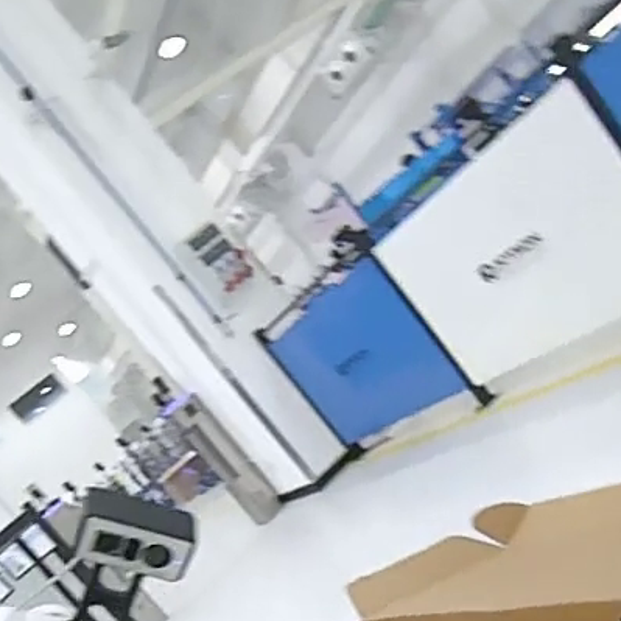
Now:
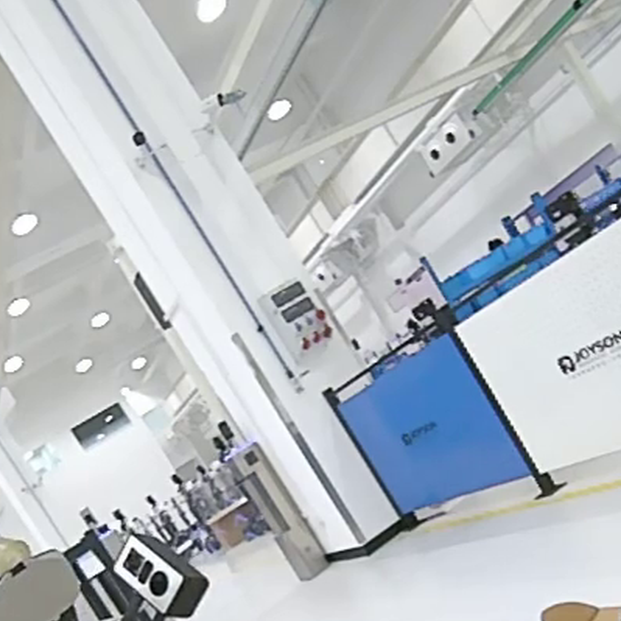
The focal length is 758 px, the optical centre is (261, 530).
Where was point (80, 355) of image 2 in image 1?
[5, 329]
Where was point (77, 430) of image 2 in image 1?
[14, 406]
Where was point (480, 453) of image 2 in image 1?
[415, 373]
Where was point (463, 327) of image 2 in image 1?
[382, 248]
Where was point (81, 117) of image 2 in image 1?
out of view
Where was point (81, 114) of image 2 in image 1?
out of view
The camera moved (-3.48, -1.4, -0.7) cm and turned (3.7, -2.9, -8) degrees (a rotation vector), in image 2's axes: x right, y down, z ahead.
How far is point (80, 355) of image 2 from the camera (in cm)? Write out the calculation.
Match in image 1: (5, 329)
Lens distortion: small
With the camera's turn undone = (5, 329) rotated by (-3.7, 2.9, 8) degrees = (77, 353)
Parallax in x = 77 - 80 = -3 px, too small to triangulate
Estimated depth ≈ 619.1 cm
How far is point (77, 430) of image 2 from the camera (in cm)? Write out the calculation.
Match in image 1: (14, 406)
Lens distortion: small
With the camera's turn undone = (14, 406) rotated by (-3.7, 2.9, 8) degrees = (74, 427)
Parallax in x = 74 - 77 = -3 px, too small to triangulate
Estimated depth ≈ 589.5 cm
